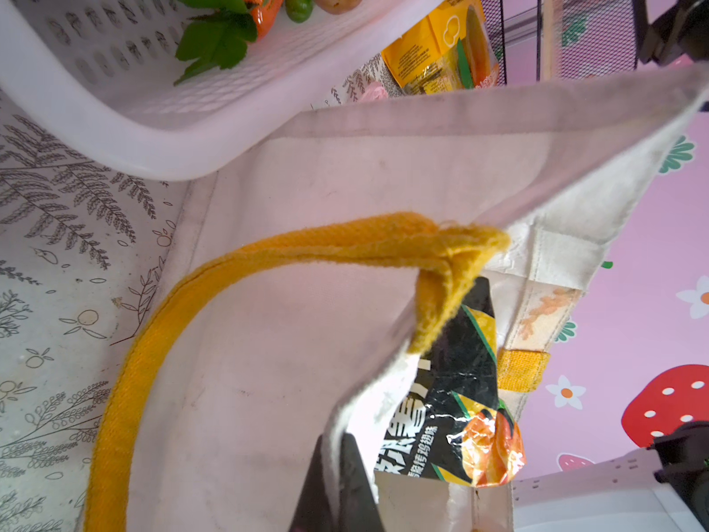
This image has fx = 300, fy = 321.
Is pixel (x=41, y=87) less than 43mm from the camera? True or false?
False
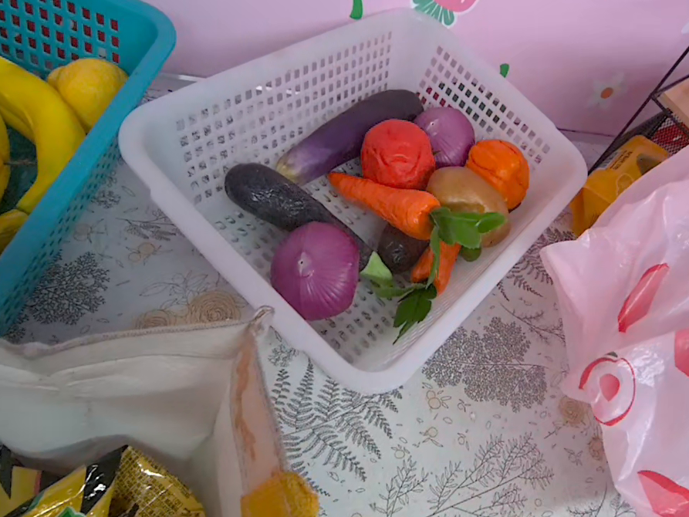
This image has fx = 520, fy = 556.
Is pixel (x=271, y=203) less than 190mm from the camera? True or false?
False
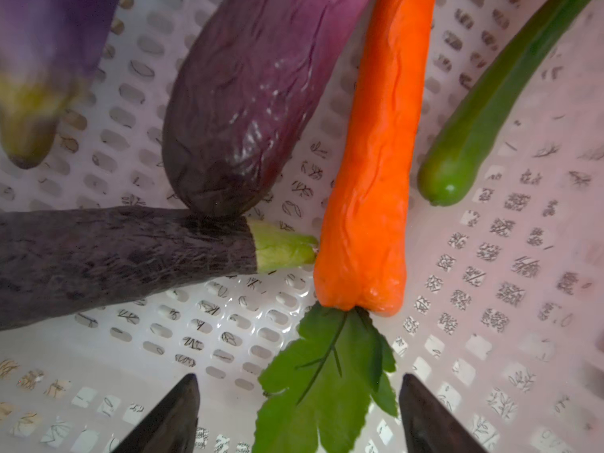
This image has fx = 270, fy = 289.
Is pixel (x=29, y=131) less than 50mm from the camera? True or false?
False
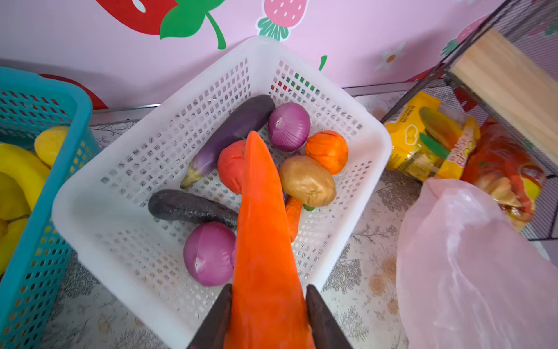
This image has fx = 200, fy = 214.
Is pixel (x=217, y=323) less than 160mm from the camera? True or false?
True
